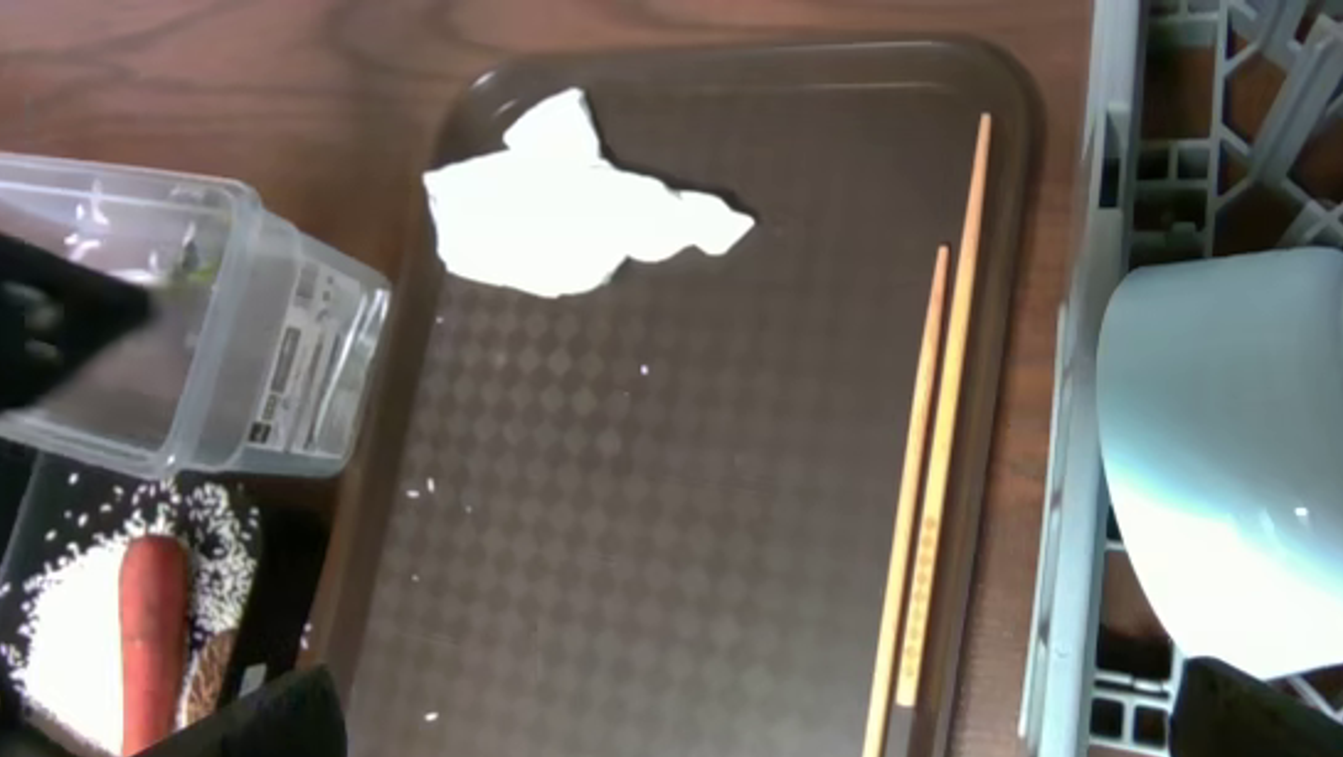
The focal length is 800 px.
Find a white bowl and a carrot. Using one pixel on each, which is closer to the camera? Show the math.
White bowl: at (1270, 415), depth ≈ 17.4 cm
Carrot: at (151, 588), depth ≈ 41.8 cm
Depths: 17.4 < 41.8
Closer: white bowl
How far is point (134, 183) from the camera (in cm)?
37.2
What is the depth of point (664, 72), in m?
0.391
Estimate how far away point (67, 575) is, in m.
0.473
